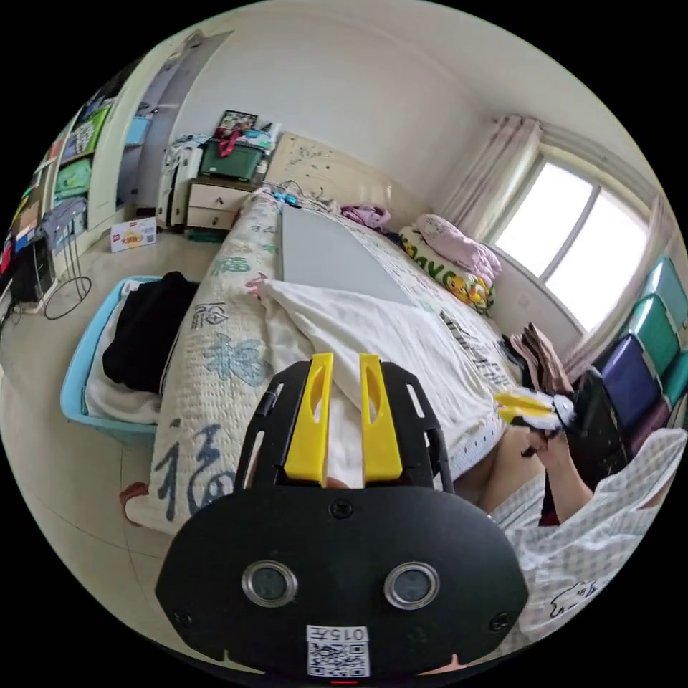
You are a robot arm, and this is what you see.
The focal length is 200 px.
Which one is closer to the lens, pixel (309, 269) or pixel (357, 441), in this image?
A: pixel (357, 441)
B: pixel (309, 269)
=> A
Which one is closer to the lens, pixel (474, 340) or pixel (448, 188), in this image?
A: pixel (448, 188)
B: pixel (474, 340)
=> B
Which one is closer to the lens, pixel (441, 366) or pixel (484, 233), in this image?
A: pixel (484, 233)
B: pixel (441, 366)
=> B
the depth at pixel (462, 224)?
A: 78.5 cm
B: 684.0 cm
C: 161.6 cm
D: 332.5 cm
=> C
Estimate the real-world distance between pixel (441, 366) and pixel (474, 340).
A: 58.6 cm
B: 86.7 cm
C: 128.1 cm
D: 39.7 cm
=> D
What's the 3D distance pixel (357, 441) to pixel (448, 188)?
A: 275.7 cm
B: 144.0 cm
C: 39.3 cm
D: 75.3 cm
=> A
